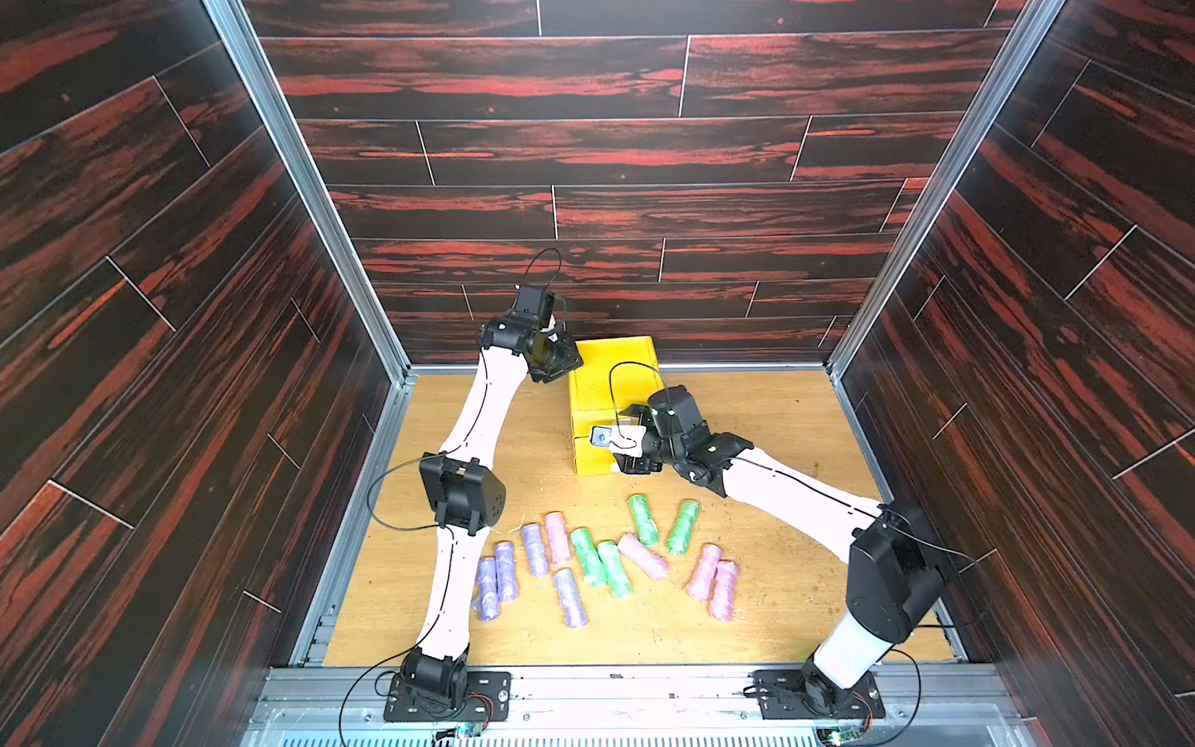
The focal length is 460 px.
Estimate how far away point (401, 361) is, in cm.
122.8
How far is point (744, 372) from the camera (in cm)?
121.4
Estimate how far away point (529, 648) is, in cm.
80.8
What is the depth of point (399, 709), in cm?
73.7
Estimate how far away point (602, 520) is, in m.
0.957
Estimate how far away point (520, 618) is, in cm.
84.5
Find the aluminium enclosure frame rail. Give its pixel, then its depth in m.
(957, 701), 0.745 m
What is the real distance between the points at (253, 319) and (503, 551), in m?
0.585
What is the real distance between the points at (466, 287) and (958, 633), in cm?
122.8
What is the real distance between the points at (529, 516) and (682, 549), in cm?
32.1
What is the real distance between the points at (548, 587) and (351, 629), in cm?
36.3
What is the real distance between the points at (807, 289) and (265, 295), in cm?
109.2
